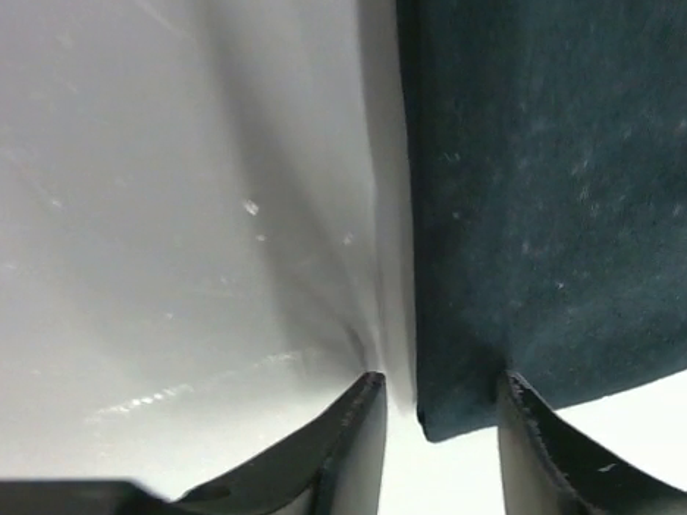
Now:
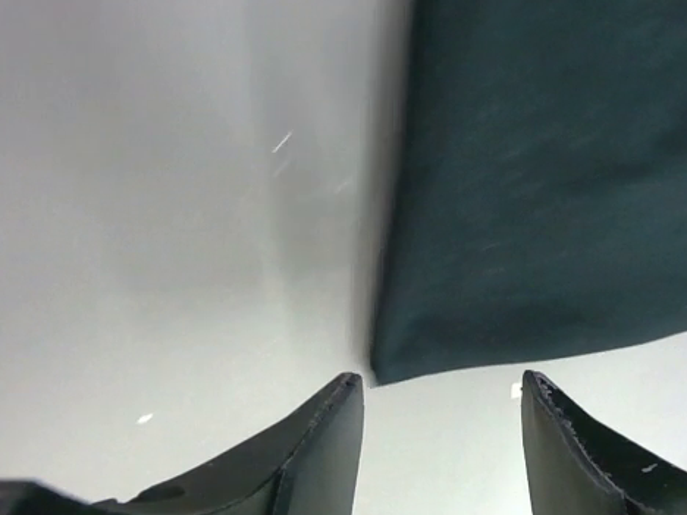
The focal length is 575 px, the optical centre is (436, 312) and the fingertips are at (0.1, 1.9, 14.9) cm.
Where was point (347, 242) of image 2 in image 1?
[374, 296]
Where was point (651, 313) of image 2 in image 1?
out of view
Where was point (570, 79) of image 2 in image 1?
[665, 47]
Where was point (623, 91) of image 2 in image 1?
out of view
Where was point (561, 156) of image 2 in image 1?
[657, 149]
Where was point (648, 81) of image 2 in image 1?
out of view
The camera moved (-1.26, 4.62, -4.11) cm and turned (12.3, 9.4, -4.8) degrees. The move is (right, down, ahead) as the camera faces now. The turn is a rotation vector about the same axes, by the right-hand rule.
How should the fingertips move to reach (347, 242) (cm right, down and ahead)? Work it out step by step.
In image 1: (374, 296)
Lens distortion: small
Without the rotation = (374, 296) rotated by (-12.3, -9.4, 4.8) degrees = (270, 413)
Parallax in y = 413 - 242 = 171 px
Pixels from centre = 413 - 312 = 101 px
Depth = (focal length * move down - pixels from centre * move ahead) / parallax = (575 * 4.62 - 101 * (-4.11)) / 171 = (2656.5 - (-415.11)) / 171 = 3071.61 / 171 = 18.0 cm
Right of the camera = (x - centre x) * depth / focal length = (347 - 436) * 18.0 / 575 = -2.8 cm
Down from the camera = (y - centre y) * depth / focal length = (242 - 312) * 18.0 / 575 = -2.2 cm
From the fingertips = (right, down, depth) - fingertips = (-2.8, -2.2, 18.0) - (0.1, 1.9, 14.9) = (-2.9, -4.1, 3.1) cm
Between the fingers? no
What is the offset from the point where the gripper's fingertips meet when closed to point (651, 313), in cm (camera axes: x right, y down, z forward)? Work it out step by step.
In image 1: out of view, so can't triangulate
Estimated depth: about 23.6 cm
Right of the camera = (x - centre x) * depth / focal length = (651 - 436) * 23.6 / 575 = 8.8 cm
Down from the camera = (y - centre y) * depth / focal length = (313 - 312) * 23.6 / 575 = 0.0 cm
From the fingertips = (right, down, depth) - fingertips = (8.8, 0.0, 23.6) - (0.1, 1.9, 14.9) = (8.7, -1.9, 8.7) cm
Between the fingers? no
